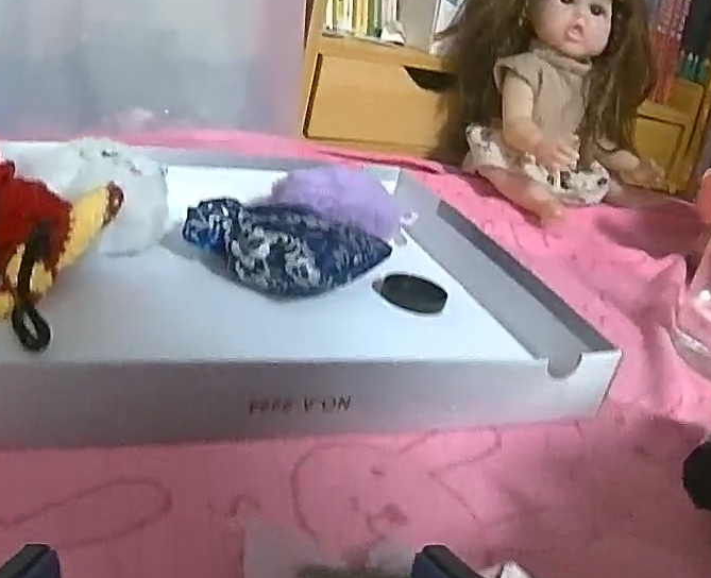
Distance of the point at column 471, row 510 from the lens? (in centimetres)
It's about 26.7 cm away.

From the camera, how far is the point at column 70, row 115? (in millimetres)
It's 507 mm away.

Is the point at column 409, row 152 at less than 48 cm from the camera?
No.

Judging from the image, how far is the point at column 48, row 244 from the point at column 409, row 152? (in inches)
The distance is about 17.0 in.

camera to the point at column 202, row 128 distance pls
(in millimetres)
Approximately 563 mm.

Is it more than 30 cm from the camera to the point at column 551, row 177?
Yes.

